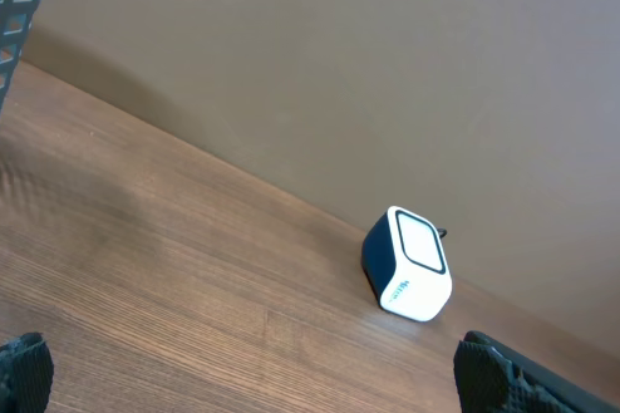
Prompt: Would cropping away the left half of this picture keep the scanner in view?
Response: Yes

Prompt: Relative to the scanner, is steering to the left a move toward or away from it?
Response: Away from

